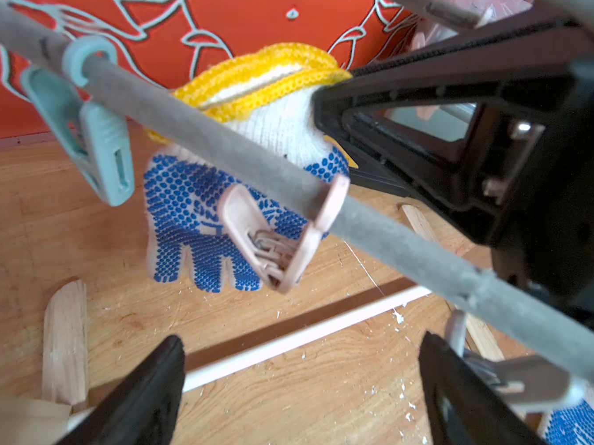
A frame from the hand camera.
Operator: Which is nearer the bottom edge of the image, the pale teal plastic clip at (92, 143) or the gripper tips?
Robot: The gripper tips
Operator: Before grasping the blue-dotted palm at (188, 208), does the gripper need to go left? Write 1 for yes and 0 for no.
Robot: 1
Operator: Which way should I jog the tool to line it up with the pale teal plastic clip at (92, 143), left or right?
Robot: Left
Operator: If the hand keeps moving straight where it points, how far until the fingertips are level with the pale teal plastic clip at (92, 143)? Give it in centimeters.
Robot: Approx. 2.7 centimeters
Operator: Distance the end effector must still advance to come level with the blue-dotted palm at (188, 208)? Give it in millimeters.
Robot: Approx. 51 millimeters
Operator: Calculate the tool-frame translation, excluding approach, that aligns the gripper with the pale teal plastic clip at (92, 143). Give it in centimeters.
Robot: Left by 6.6 centimeters and up by 5.5 centimeters
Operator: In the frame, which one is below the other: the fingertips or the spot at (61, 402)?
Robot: The spot at (61, 402)
